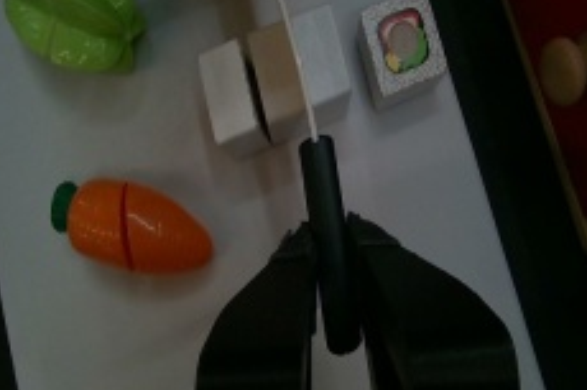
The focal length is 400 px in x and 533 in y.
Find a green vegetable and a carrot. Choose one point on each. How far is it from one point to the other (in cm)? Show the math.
Green vegetable: pixel (72, 8), depth ≈ 25.3 cm
Carrot: pixel (128, 225), depth ≈ 24.2 cm
Gap in the image plane ≈ 11.1 cm
Depth gap = 25.3 − 24.2 = 1.1 cm
Distance = √(gap in the image plane² + depth gap²) = √(11.1² + 1.1²) = 11.2 cm
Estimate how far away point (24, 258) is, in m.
0.274
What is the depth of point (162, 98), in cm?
28.2
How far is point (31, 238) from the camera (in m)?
0.276
